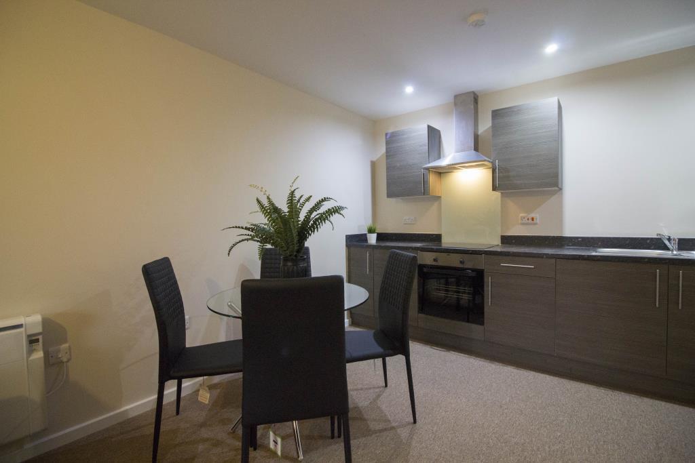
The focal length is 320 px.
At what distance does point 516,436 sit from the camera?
1842 mm

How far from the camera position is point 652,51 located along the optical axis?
102 inches

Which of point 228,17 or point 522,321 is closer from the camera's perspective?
point 228,17

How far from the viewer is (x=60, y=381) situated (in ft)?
6.10

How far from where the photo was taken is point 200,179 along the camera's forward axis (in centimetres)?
252

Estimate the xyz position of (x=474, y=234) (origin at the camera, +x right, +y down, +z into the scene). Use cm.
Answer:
(142, 3, 354)

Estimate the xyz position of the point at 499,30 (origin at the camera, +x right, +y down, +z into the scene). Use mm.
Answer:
(1094, -1443, 2281)

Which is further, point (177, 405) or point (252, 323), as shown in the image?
point (177, 405)

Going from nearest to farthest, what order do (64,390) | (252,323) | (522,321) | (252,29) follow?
(252,323) < (64,390) < (252,29) < (522,321)

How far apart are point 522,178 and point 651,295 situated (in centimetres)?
131

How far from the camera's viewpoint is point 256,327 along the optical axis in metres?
1.25

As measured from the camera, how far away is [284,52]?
256cm

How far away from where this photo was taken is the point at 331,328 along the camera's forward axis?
4.32 ft

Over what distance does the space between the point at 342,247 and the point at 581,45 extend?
284 centimetres

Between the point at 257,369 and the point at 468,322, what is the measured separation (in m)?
2.27

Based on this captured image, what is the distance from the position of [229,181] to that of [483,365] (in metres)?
2.72

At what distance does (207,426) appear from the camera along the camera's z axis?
1.99 metres

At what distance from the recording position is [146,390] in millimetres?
2217

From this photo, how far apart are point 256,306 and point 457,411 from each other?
1.66 m

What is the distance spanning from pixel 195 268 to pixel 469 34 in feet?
8.90

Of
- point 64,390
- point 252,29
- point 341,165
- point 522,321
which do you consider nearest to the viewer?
point 64,390

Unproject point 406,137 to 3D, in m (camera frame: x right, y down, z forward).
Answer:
(0.69, -1.09, 3.69)
